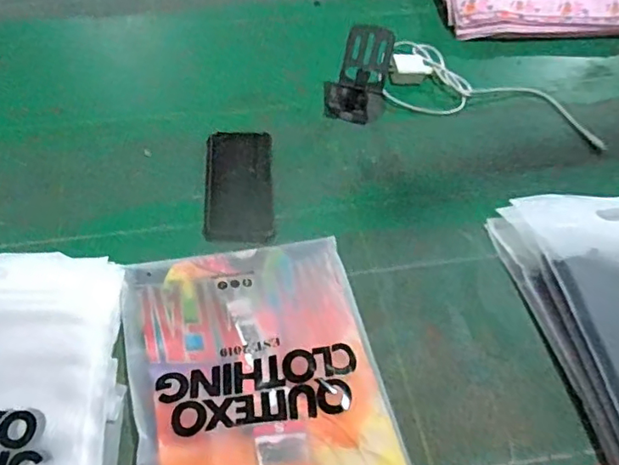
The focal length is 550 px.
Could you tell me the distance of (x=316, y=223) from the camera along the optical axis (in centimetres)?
65.8

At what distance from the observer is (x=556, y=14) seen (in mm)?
909

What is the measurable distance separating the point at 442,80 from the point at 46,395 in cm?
66.3

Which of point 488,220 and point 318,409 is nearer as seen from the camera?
point 318,409

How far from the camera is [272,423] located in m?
0.508

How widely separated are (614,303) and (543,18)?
1.680ft

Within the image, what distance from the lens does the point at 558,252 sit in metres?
0.614

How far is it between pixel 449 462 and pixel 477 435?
4.1cm

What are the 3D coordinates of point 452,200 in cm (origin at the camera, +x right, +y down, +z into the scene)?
(17.3, -4.0, 72.2)

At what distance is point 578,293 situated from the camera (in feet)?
1.916

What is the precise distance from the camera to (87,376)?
49.2 cm

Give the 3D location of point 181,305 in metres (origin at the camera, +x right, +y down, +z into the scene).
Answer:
(-0.136, 0.078, 0.574)

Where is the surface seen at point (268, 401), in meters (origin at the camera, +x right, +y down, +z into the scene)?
(-0.040, 0.160, 0.523)

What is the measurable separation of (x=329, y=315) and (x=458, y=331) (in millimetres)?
138

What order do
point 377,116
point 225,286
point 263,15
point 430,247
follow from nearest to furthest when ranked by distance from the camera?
point 225,286 → point 430,247 → point 377,116 → point 263,15

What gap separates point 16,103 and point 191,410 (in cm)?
47.5

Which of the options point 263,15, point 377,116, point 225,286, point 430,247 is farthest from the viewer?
point 263,15

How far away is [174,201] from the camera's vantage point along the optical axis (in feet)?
2.161

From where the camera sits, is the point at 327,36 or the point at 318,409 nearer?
the point at 318,409

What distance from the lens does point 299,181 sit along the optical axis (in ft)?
2.263

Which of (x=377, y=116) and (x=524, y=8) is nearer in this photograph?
(x=377, y=116)

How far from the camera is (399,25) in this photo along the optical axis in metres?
0.901

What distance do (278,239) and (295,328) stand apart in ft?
0.378
